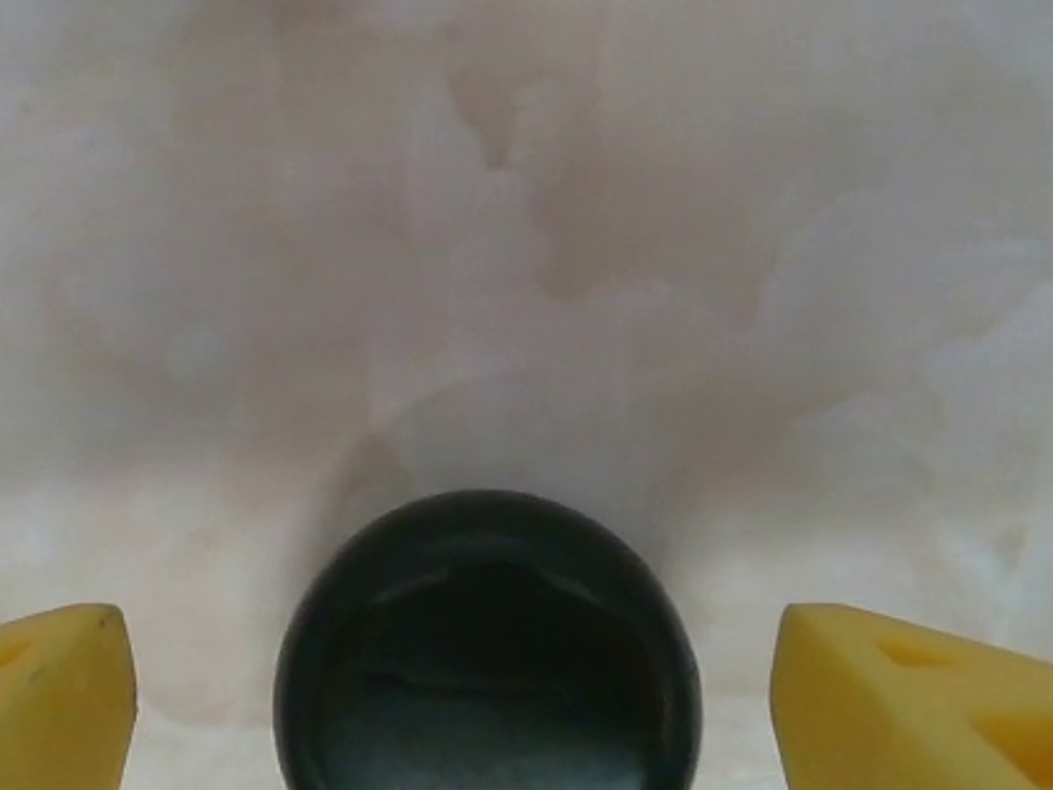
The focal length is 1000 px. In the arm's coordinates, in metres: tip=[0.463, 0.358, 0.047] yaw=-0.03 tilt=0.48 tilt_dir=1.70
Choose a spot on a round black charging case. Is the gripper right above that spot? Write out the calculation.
Round black charging case: pixel (486, 685)
Going straight down, the gripper lands at: (464, 605)
Offset right in the picture: about 0.002 m
Offset up in the picture: about -0.009 m
Picture right, in the arm's axes = (cos(yaw), sin(yaw)) = (cos(-0.03), sin(-0.03)) = (1.000, -0.030)
Picture up, in the arm's axes = (-sin(yaw), cos(yaw)) = (0.030, 1.000)
Move = offset right * picture right + offset up * picture up = 0.002 * (1.000, -0.030) + (-0.009) * (0.030, 1.000) = (0.002, -0.009) m
Target = tip + move = (0.463, 0.358) + (0.002, -0.009) = (0.465, 0.349) m
Length of the move = sqrt(0.002^2 + (-0.009)^2) = 0.009 m
Lined up (within 0.02 m)? 0.009 < 0.02, so yes
